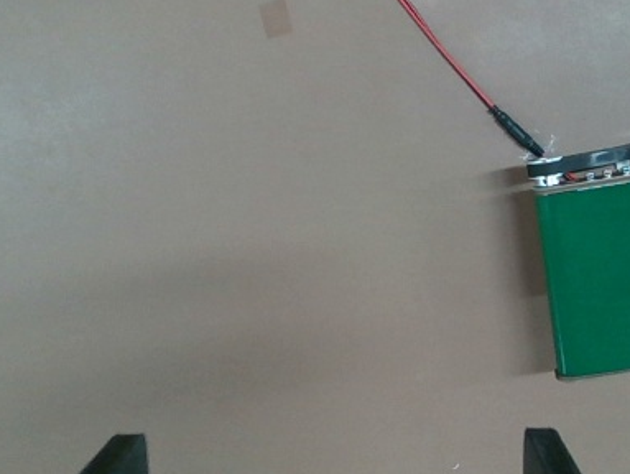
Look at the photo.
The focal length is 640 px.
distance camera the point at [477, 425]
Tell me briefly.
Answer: Its depth is about 58.5 cm.
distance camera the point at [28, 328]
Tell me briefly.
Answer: Its depth is about 62.3 cm.
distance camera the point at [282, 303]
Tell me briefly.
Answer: Its depth is about 58.8 cm.
